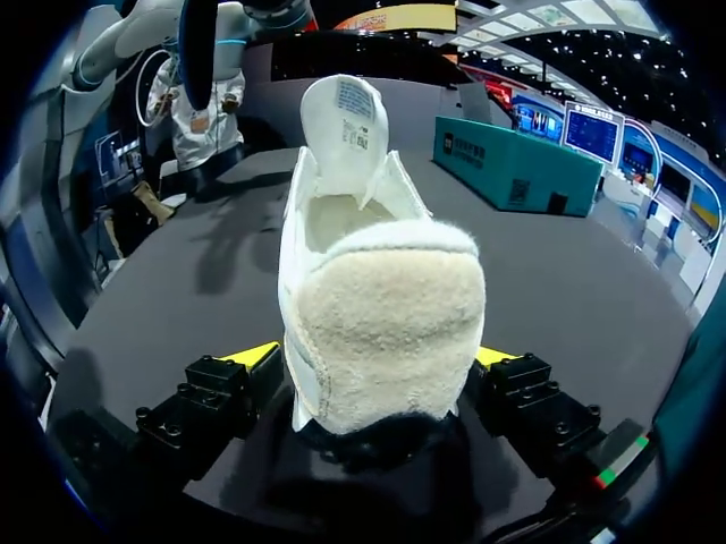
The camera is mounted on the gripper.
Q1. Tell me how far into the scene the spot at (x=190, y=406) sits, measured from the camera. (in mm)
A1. From where the picture was taken, the spot at (x=190, y=406) is about 47 mm away.

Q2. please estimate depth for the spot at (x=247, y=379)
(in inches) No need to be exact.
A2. The camera sees the spot at (x=247, y=379) at a depth of 3 in.

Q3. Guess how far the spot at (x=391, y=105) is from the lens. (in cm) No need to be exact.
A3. The distance between the lens and the spot at (x=391, y=105) is 211 cm.

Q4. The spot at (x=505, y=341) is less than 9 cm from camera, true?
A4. no

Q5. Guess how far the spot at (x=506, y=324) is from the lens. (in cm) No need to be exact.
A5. The z-distance from the camera to the spot at (x=506, y=324) is 17 cm.

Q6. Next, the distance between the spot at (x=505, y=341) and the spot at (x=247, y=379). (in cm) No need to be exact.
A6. As the crow flies, the spot at (x=505, y=341) to the spot at (x=247, y=379) is 18 cm.

